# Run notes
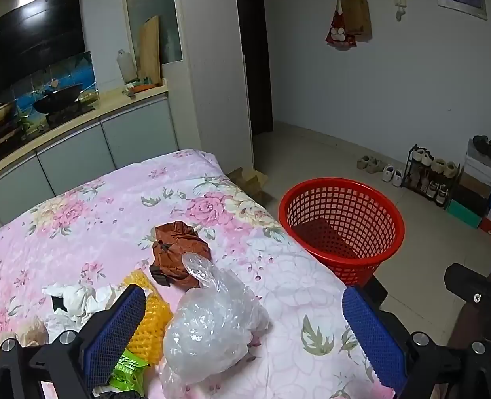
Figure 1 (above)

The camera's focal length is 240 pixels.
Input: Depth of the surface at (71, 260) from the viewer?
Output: 30.0 cm
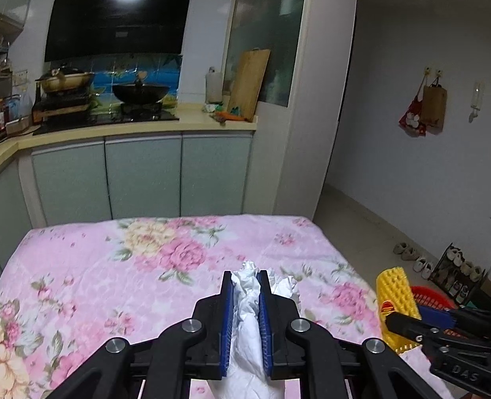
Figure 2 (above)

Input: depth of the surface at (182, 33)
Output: 120.2 cm
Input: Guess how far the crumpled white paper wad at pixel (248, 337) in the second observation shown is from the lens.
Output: 8.7 cm
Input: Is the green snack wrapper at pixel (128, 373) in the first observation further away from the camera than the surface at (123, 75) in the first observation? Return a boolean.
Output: false
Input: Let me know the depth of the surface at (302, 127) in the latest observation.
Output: 105.6 cm
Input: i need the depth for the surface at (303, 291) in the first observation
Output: 23.6 cm
